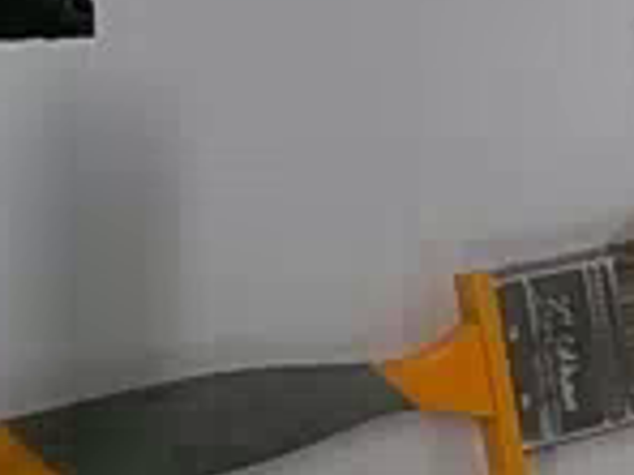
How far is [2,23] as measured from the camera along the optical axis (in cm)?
20.5

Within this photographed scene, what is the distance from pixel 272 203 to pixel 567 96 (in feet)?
0.283

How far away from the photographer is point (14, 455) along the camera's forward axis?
0.210m

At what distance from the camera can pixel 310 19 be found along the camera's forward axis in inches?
9.48

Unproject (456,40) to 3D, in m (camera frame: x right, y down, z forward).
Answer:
(0.037, -0.052, 0.247)

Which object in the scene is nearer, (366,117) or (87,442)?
(87,442)

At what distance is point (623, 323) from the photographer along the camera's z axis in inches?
9.33

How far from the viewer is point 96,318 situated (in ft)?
0.749

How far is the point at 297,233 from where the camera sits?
23.7 cm

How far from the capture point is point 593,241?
0.823 ft

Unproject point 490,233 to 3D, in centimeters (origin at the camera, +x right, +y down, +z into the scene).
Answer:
(4.7, -0.1, 24.6)

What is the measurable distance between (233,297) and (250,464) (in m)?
0.041

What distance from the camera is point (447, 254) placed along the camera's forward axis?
244mm

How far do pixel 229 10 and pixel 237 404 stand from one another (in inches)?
3.80

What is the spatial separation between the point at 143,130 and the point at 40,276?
4.2 centimetres

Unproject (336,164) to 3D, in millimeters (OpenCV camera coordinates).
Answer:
(6, -18, 240)

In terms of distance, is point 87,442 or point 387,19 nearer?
point 87,442

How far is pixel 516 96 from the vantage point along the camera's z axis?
249 millimetres

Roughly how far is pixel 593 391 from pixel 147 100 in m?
0.133

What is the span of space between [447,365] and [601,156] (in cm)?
7.6

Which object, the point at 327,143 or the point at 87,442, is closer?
the point at 87,442
